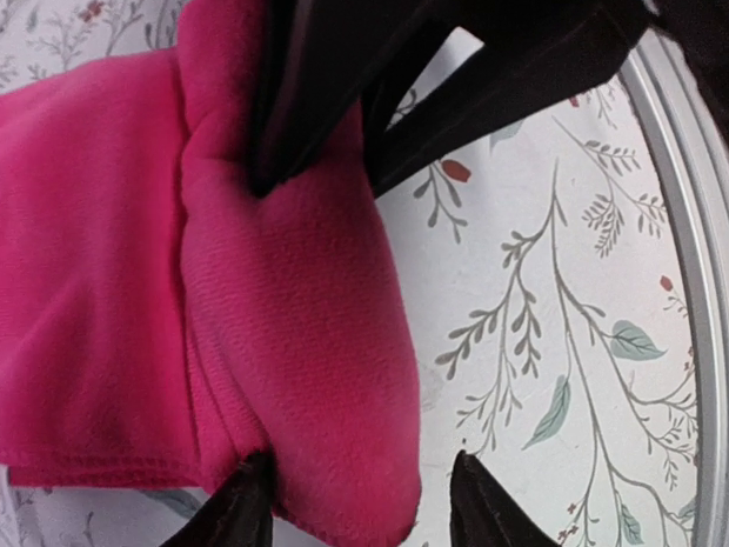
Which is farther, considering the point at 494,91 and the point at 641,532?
the point at 641,532

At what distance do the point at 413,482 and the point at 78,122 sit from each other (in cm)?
13.5

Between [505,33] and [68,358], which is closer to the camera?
[505,33]

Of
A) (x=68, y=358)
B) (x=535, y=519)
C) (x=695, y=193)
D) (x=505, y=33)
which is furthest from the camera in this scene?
(x=695, y=193)

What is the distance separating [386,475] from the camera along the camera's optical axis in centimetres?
7.2

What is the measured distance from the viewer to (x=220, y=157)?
86 mm

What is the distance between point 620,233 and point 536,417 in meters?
0.079

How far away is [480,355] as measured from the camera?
0.122 meters

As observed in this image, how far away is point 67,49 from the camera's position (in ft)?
0.396

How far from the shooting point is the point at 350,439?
7.1 cm

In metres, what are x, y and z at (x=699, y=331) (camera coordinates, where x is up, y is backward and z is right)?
(-0.026, -0.136, 0.150)

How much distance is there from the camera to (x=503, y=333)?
4.90 inches

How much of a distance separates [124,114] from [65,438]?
0.094m

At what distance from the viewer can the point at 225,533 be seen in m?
0.060

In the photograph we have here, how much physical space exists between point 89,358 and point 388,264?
8.2 centimetres

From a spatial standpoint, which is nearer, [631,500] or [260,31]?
[260,31]

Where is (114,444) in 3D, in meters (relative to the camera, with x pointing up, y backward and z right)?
(-0.046, -0.088, -0.068)

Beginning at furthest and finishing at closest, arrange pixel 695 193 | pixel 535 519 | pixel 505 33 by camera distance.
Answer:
pixel 695 193 → pixel 535 519 → pixel 505 33

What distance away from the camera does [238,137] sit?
86 millimetres

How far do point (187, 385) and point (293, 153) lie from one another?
0.065m

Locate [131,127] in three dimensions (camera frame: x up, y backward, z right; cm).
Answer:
(4.2, -9.8, -6.8)

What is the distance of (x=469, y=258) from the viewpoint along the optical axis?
0.416ft

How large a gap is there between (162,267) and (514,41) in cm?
9.8
